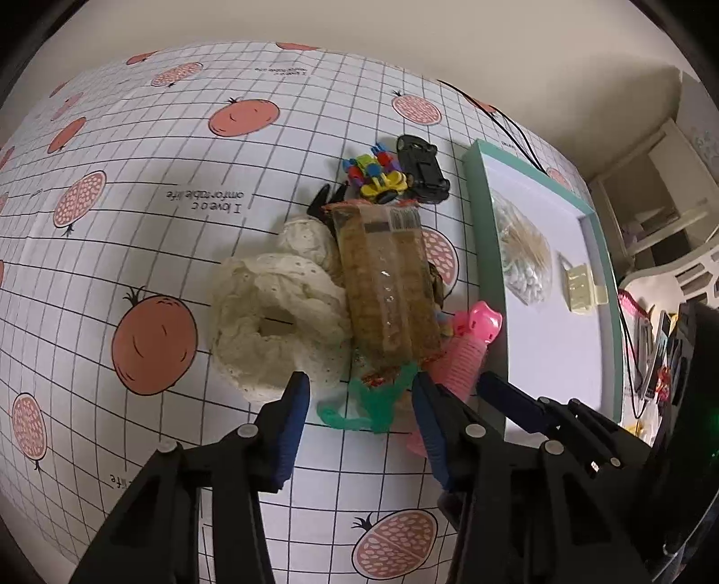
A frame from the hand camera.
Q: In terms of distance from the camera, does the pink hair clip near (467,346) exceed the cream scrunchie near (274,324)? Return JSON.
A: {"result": true}
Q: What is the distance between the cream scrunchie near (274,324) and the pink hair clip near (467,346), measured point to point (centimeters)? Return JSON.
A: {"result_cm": 11.7}
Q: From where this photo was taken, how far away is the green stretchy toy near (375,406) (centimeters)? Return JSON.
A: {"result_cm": 14.8}
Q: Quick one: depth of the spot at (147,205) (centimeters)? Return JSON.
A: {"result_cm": 15.7}
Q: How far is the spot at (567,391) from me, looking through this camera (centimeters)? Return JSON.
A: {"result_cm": 21.1}
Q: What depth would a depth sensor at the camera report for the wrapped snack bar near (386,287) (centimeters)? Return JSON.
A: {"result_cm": 13.1}
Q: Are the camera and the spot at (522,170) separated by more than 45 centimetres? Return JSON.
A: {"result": false}
